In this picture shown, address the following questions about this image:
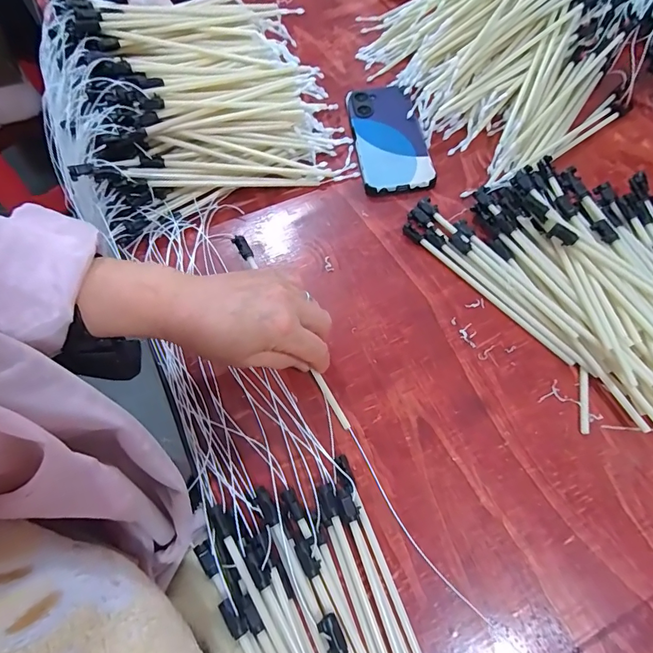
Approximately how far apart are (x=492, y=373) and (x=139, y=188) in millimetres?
379

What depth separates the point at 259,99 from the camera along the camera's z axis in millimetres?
438

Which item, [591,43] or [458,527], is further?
[591,43]

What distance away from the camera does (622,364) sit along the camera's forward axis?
32.1 centimetres

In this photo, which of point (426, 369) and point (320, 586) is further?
point (426, 369)

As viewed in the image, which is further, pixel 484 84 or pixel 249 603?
pixel 484 84

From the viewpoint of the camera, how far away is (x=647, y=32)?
1.556ft

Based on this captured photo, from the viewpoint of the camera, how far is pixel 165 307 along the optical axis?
274 millimetres

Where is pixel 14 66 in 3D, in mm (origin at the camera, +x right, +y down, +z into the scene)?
(-714, -595, 932)

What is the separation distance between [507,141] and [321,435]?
371 mm

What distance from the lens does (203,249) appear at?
1.397ft

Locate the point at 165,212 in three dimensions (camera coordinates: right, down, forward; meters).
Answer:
(-0.170, -0.121, 0.432)

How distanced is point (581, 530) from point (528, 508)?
0.125ft

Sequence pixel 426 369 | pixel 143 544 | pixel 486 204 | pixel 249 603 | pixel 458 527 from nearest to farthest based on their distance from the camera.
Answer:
1. pixel 143 544
2. pixel 249 603
3. pixel 458 527
4. pixel 426 369
5. pixel 486 204

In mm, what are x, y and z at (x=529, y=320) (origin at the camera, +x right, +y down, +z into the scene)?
(184, -6, 369)

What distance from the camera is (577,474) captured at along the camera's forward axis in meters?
0.318

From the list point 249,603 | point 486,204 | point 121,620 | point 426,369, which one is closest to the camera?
point 121,620

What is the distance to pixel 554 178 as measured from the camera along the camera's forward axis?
0.398 meters

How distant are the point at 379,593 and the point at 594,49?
595 mm

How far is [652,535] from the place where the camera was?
11.73 inches

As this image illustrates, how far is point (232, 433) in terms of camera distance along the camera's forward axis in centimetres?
33.8

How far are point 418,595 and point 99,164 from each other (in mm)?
461

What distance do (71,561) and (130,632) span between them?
1.53 inches
